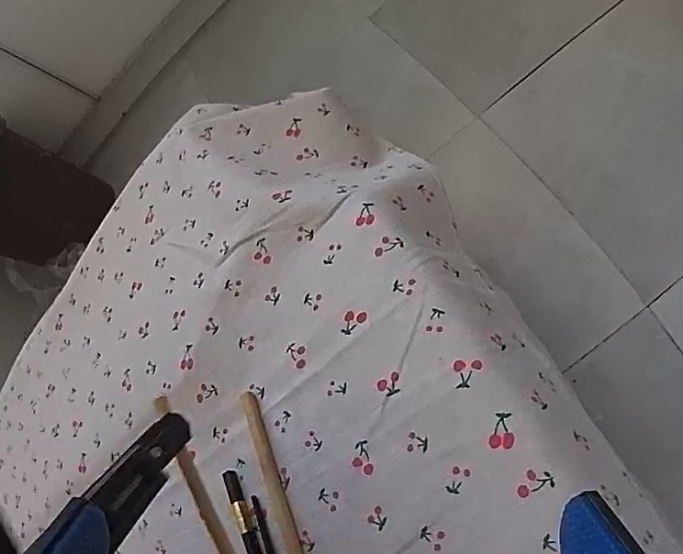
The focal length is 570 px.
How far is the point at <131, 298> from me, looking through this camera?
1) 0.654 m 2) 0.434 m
2
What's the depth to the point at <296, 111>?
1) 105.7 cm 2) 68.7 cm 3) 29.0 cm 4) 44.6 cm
4
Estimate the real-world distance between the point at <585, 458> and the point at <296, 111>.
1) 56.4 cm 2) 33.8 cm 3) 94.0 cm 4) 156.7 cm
2
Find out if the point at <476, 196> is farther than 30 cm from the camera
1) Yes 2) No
1
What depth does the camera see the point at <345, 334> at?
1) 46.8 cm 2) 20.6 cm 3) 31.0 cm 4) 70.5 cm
3
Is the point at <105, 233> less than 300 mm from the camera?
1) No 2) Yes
1
